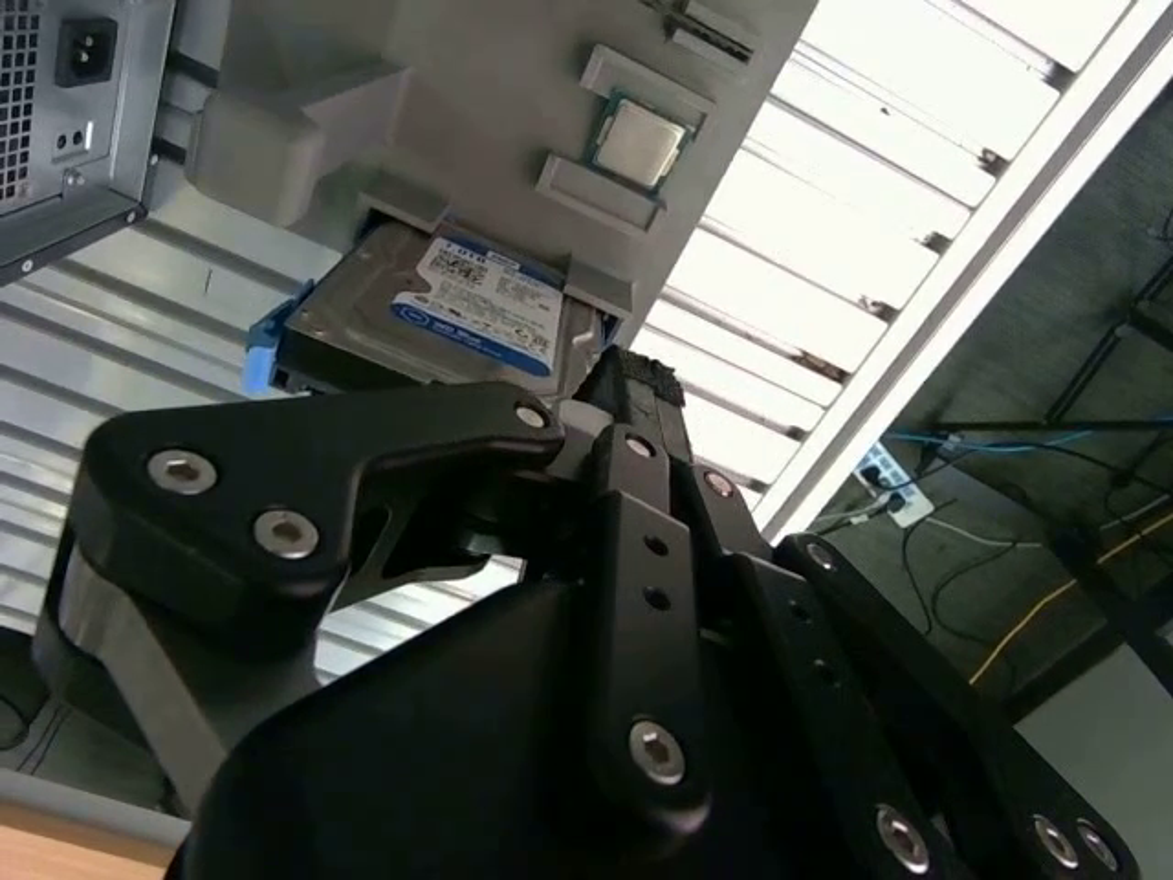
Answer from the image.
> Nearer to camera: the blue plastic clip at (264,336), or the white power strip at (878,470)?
The blue plastic clip.
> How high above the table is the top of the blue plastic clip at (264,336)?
0.167m.
